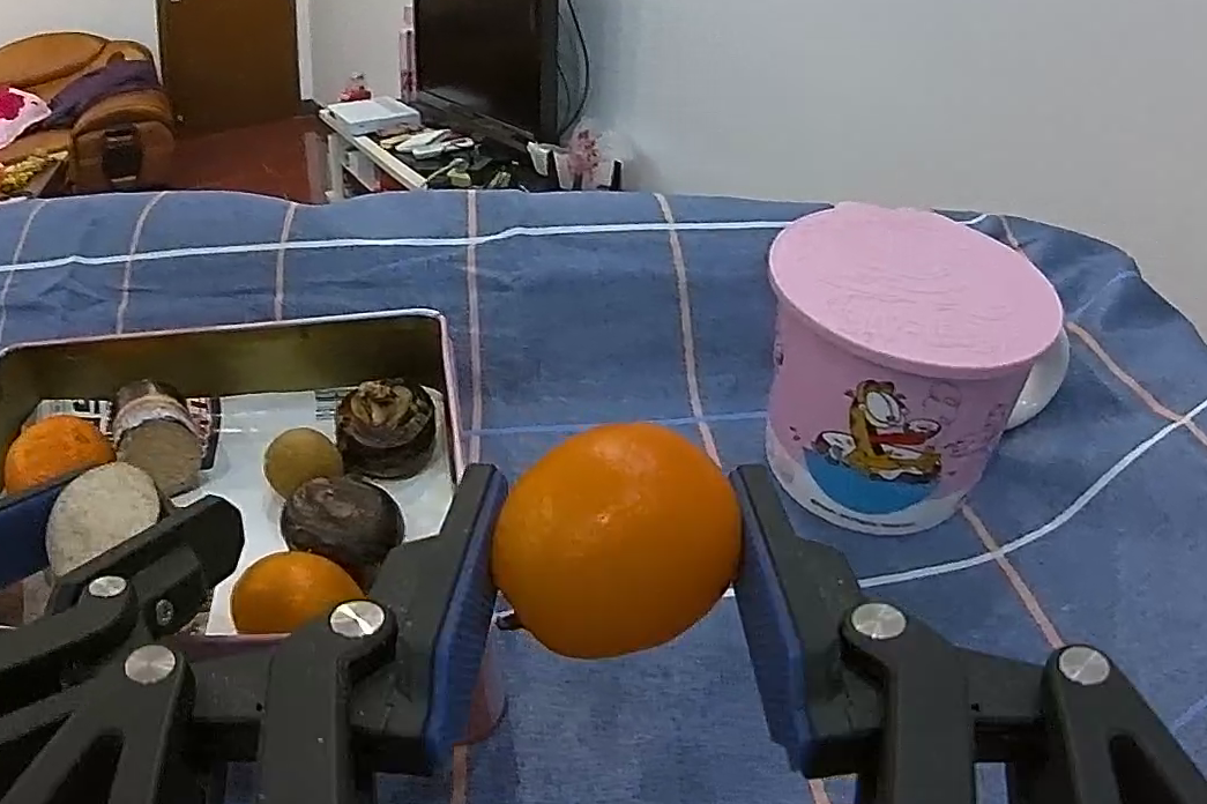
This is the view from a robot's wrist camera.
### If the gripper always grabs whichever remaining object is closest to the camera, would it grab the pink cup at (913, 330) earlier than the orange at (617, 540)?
No

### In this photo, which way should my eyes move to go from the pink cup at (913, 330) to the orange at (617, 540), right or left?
Left

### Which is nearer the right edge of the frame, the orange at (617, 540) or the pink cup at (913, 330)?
The pink cup

